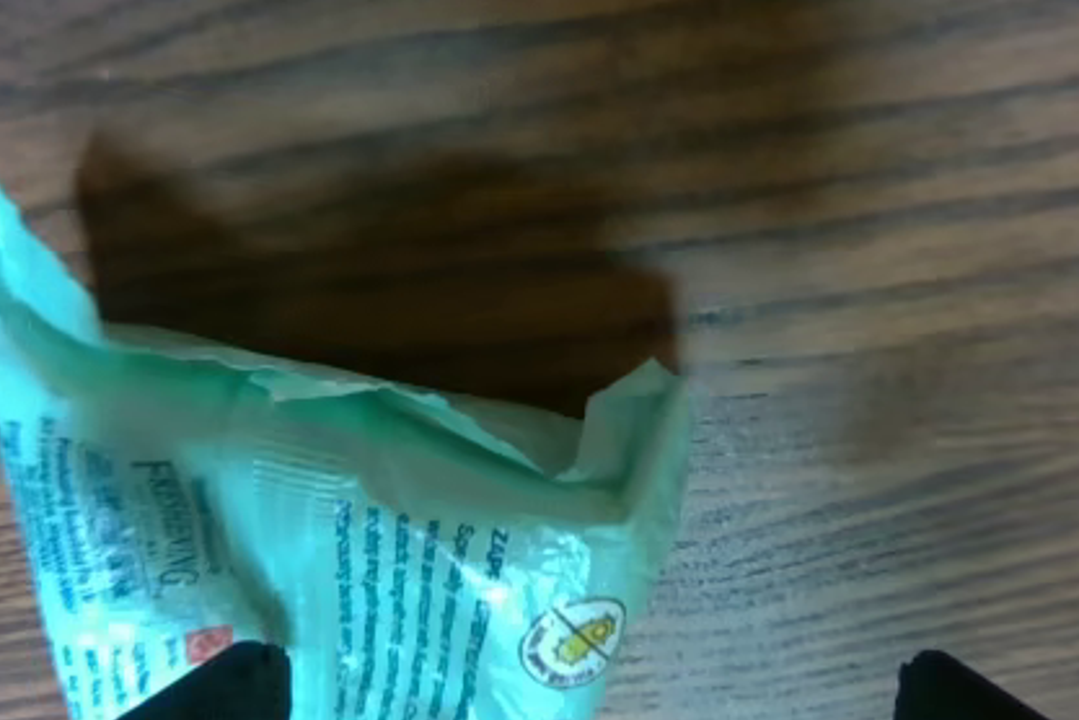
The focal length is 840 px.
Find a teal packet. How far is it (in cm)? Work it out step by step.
Pixel: (417, 532)
Opposite edges: (8, 484), (618, 648)
Apparent size = √((618 - 8)² + (648 - 484)²) = 632 px
True size ≈ 6.8 cm
Distance from the camera = focal length · true size / apparent size = 840 · 6.8 / 632 = 9.0 cm
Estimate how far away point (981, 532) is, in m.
0.118
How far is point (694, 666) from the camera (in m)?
0.132
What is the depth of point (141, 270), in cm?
10.2
